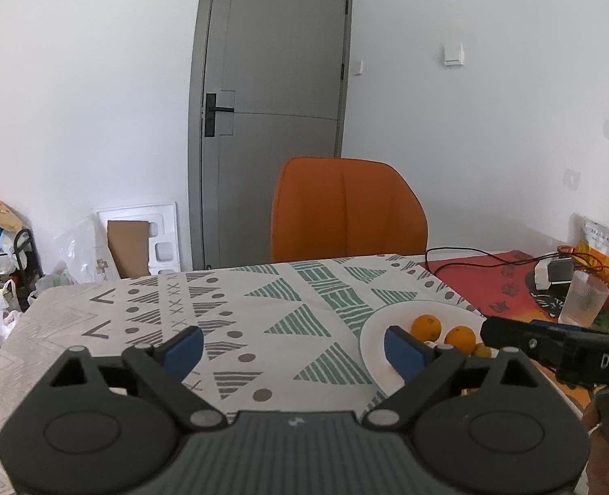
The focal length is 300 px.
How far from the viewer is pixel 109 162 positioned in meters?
1.303

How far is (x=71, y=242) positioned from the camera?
1.197 m

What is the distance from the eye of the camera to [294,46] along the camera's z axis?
4.679 feet

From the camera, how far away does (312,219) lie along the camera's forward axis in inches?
29.89

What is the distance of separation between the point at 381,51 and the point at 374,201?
0.976 meters

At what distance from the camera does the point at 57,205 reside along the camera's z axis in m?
1.242

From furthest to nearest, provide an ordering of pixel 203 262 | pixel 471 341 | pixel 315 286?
pixel 203 262
pixel 315 286
pixel 471 341

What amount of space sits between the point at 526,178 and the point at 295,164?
2.275 feet

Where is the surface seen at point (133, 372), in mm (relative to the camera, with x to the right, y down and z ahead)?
(-51, 37, 75)

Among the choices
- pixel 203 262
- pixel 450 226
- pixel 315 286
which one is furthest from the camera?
pixel 203 262

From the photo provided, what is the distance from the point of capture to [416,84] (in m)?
1.103

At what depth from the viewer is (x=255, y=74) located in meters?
1.419

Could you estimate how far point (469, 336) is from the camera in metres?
0.305

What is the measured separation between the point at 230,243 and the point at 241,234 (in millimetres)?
85

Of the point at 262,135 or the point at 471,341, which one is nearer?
the point at 471,341

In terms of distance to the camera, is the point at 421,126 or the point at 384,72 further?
the point at 384,72

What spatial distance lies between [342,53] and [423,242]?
134.1 centimetres

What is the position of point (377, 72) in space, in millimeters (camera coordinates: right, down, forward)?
(372, -894, 1332)

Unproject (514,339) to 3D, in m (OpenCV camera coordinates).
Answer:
(0.119, 0.050, 0.136)

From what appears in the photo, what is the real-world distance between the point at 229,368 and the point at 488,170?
974 millimetres

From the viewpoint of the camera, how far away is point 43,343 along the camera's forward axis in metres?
0.262
